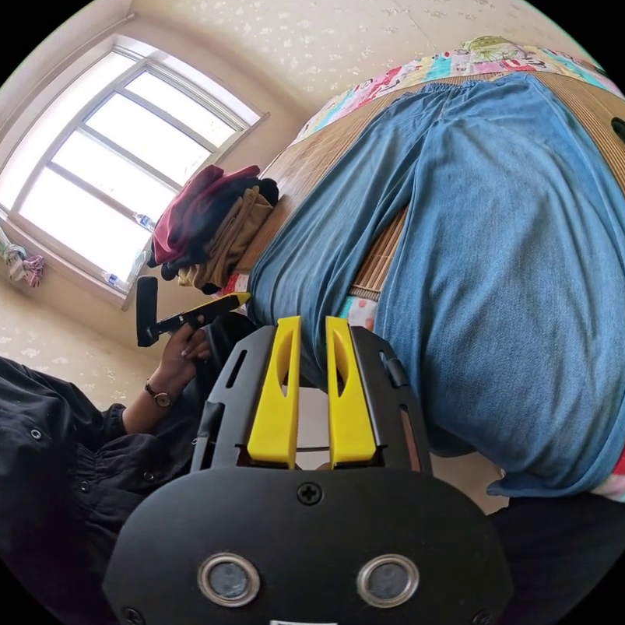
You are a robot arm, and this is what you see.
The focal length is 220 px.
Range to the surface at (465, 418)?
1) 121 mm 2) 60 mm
1
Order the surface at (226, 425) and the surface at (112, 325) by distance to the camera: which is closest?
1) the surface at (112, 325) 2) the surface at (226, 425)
2
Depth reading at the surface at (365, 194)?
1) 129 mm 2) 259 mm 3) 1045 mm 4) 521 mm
2
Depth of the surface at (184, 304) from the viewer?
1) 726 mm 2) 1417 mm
2
